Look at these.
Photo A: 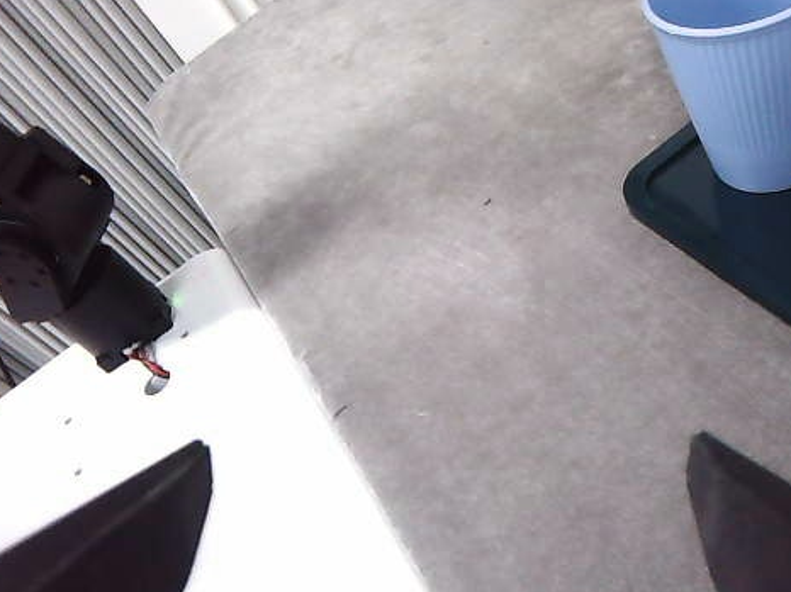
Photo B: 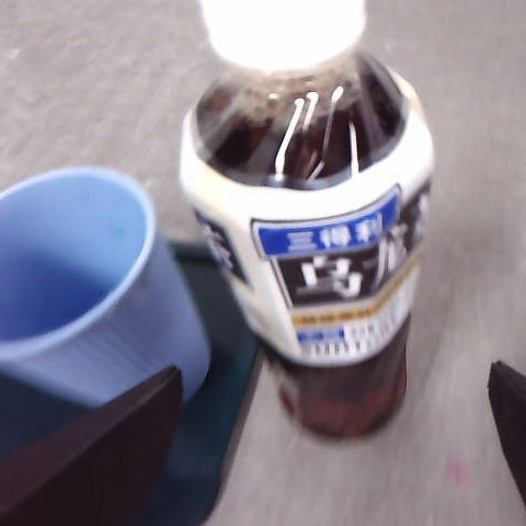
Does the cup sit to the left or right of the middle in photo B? left
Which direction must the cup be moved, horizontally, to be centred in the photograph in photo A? left
